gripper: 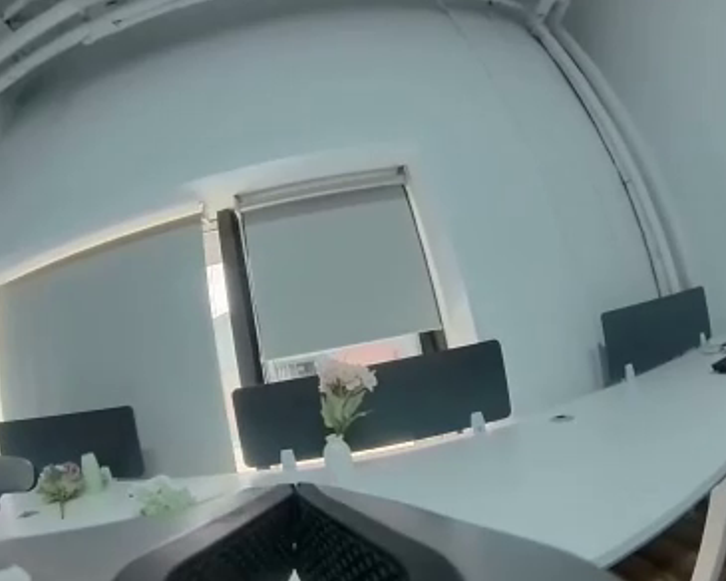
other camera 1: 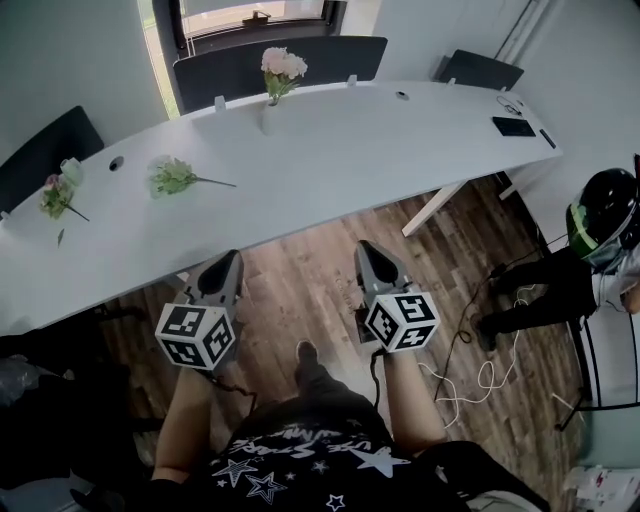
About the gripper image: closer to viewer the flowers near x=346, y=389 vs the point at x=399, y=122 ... flowers near x=346, y=389
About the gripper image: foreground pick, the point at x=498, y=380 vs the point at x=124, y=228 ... point at x=498, y=380
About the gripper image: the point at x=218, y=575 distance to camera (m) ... 0.045
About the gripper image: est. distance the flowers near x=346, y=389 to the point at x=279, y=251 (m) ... 0.701
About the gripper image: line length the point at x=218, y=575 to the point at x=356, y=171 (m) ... 1.288
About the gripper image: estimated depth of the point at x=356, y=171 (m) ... 1.212
